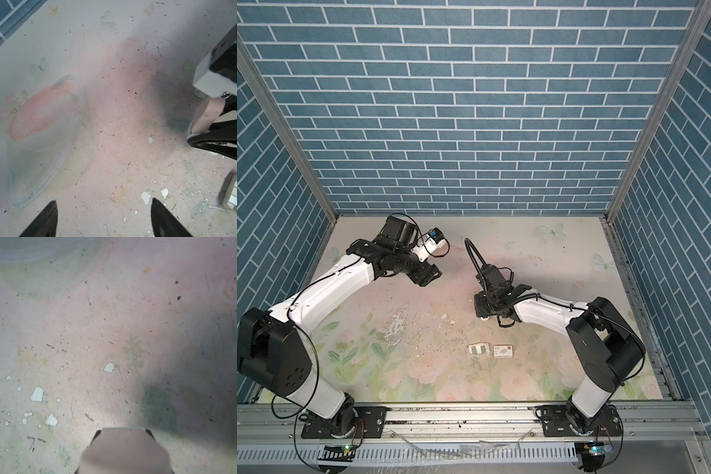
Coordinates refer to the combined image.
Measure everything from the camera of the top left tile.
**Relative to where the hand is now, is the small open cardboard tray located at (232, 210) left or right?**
right

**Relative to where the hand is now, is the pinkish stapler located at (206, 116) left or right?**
right

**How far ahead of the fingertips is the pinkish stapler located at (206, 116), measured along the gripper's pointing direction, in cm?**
8.7

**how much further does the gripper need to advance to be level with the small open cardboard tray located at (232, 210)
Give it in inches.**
3.4

